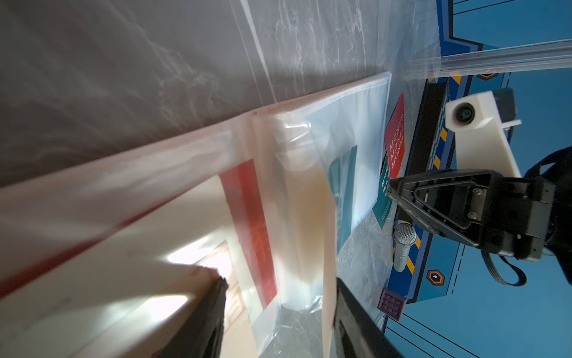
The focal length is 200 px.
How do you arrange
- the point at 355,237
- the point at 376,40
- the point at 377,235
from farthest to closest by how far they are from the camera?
the point at 377,235, the point at 355,237, the point at 376,40

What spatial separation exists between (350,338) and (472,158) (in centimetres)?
24.2

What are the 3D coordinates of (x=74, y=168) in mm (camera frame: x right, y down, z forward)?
(-65, -2, 63)

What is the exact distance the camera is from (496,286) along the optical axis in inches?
20.99

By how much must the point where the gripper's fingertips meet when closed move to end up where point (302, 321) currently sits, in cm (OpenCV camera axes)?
(2.4, 9.4, 11.7)

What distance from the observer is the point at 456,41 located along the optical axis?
1.767ft

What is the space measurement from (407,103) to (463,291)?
0.563 metres

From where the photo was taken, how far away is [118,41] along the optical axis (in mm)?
65

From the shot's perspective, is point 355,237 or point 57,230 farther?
point 355,237

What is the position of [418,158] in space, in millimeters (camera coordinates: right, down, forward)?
(318, -37, 459)

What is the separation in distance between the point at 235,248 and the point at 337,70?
15.1cm

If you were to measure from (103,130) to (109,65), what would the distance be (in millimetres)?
20

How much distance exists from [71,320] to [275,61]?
136 mm

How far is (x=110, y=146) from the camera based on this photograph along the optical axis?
0.068 metres

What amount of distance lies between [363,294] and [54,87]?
0.472 m

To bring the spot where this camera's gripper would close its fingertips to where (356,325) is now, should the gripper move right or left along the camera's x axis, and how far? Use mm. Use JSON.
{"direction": "right", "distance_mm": 25}

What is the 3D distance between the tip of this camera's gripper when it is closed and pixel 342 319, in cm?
3.0

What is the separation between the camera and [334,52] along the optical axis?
0.518ft

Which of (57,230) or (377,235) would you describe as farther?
(377,235)

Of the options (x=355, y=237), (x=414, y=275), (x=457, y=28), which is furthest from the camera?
(x=414, y=275)

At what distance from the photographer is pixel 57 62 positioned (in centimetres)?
5.7

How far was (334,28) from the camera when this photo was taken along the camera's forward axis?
0.499 ft

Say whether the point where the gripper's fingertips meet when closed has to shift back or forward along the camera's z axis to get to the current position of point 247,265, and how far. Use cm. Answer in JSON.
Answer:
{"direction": "forward", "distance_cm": 2.4}

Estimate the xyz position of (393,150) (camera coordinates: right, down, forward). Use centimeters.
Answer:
(20.1, -4.1, 35.1)

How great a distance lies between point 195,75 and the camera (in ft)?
0.278

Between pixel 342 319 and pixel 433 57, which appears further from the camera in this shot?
pixel 433 57

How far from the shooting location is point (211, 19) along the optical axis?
0.279 feet
